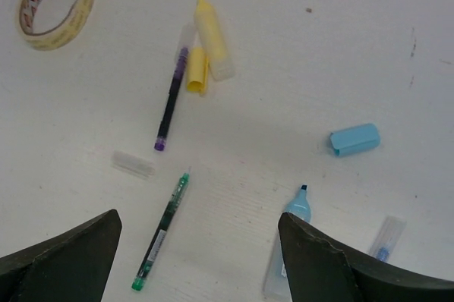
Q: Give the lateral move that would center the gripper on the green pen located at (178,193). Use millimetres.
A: 26 left
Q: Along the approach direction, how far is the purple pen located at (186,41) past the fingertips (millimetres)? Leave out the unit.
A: 241
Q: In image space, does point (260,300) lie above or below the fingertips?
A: below
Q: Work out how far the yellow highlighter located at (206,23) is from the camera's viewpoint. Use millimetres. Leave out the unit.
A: 307
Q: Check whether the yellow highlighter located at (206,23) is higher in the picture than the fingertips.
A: yes
